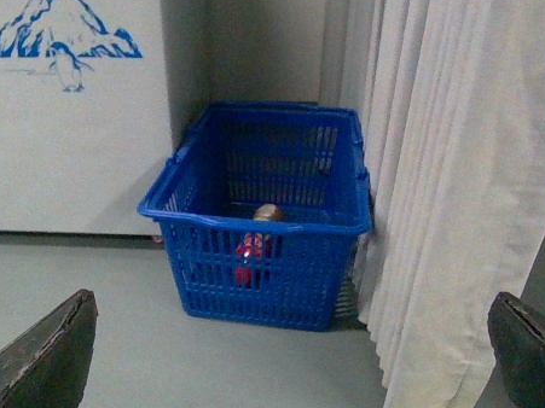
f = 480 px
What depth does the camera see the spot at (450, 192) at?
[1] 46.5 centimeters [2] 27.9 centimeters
[1]
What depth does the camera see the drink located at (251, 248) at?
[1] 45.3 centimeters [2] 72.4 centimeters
[2]
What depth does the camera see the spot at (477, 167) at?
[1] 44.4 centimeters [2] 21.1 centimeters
[1]
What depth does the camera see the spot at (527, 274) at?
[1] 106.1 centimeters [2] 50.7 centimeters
[2]
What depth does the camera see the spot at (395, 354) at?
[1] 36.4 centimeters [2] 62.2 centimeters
[2]
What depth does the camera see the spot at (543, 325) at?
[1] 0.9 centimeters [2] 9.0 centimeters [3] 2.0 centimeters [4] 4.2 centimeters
[2]
